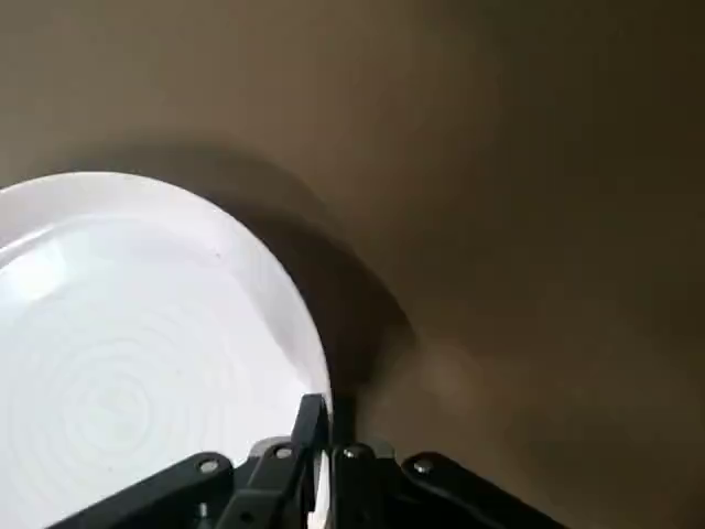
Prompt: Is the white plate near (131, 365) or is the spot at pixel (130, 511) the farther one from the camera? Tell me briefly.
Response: The white plate near (131, 365) is further away.

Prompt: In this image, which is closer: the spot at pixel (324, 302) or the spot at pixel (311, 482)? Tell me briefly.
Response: It's the spot at pixel (311, 482).

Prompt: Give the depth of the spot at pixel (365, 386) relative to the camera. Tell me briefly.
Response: Maybe 17.5 cm.

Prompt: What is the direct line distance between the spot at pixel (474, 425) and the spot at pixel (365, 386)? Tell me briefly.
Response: Straight line: 4.8 cm.

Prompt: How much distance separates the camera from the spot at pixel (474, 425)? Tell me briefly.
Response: That's 17.5 cm.

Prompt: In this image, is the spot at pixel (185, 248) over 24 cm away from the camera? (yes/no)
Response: no

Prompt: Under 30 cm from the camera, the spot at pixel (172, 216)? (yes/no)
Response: yes

